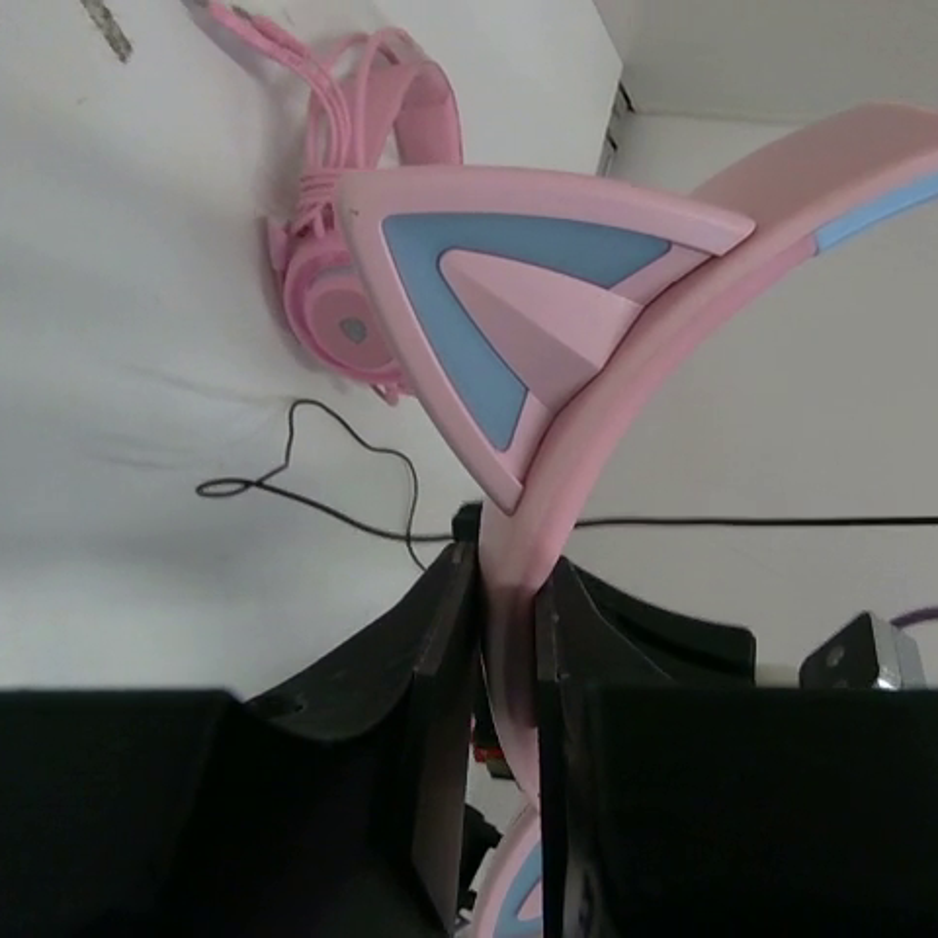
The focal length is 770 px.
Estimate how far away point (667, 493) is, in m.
0.884
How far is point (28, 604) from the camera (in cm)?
36.7
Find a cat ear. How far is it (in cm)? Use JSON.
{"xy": [509, 278], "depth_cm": 10.2}
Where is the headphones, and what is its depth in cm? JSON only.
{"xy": [395, 92], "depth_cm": 43.4}
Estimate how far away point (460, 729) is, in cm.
11.4
